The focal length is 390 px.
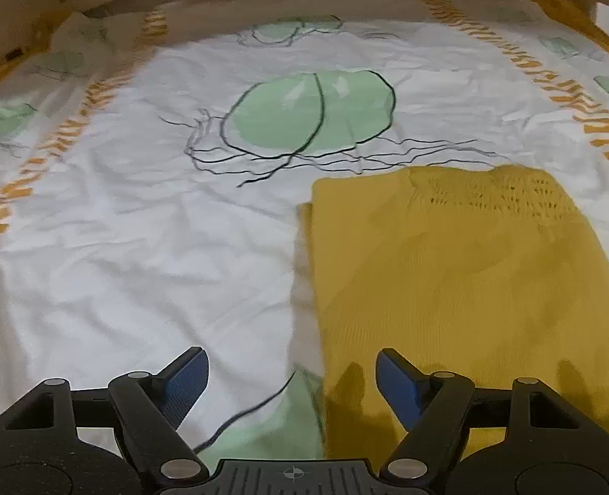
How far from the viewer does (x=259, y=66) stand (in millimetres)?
614

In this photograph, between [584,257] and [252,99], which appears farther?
[252,99]

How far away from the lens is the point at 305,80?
0.515 meters

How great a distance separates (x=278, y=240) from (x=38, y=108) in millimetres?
664

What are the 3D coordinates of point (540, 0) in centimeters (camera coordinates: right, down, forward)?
(74.3, -78.7, 84.5)

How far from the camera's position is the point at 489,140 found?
364mm

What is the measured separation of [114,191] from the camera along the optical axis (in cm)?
35.1

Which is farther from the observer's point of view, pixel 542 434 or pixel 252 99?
pixel 252 99

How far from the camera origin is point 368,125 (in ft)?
1.354

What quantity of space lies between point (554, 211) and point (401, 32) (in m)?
0.651

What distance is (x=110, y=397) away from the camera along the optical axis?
82 mm

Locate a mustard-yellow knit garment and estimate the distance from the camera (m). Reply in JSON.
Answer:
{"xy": [467, 279], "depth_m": 0.199}

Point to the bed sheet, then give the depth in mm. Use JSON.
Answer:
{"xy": [90, 254], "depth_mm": 290}

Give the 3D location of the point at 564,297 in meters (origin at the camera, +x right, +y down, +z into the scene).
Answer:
(0.147, 0.026, 0.179)

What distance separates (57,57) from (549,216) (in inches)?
39.49

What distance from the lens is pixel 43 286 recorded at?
266mm

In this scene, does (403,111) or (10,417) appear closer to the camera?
(10,417)

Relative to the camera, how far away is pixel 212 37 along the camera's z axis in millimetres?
841

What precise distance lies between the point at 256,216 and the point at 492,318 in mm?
196
